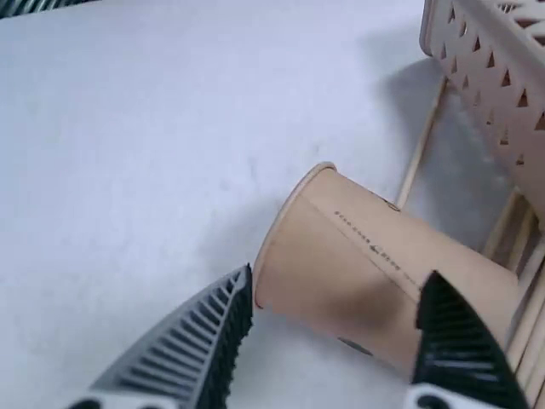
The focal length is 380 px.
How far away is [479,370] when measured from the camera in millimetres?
83

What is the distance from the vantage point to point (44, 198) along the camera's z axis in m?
0.310

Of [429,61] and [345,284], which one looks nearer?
[345,284]

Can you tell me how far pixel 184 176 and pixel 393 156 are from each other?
0.499 ft

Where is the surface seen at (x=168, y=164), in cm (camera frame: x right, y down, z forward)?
(-8.3, -3.2, 30.1)

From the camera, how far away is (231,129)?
0.307m

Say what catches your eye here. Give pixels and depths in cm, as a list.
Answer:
- cup [384, 256]: 15.0 cm

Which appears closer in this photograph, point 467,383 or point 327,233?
point 467,383

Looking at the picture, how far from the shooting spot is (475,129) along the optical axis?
252mm

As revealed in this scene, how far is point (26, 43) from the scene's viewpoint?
46.7 cm

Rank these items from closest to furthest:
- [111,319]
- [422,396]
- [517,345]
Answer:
[422,396] < [517,345] < [111,319]

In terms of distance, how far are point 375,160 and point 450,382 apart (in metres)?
0.193

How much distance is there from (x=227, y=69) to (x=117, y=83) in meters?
0.113

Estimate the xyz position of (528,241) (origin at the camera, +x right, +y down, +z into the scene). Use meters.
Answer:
(0.134, 0.019, 0.203)

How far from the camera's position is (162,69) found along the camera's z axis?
1.229 feet

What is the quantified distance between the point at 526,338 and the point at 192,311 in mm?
167

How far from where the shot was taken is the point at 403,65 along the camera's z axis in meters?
0.302

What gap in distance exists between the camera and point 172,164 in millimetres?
300
